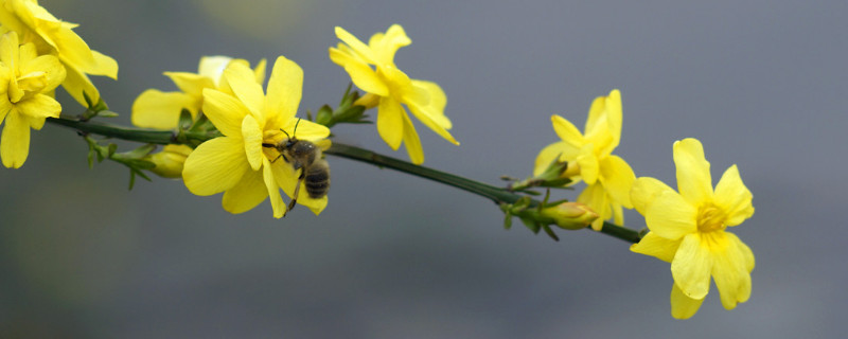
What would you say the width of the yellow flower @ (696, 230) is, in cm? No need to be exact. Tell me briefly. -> About 3 cm across.
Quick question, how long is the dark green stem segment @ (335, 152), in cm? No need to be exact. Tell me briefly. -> I'd say 11 cm.
